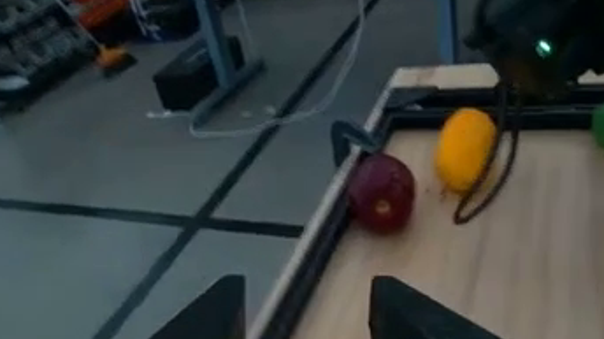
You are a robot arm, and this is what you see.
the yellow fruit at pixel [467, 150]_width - 0.051 m.
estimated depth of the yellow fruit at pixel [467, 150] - 0.565 m.
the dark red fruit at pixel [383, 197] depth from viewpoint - 0.528 m.
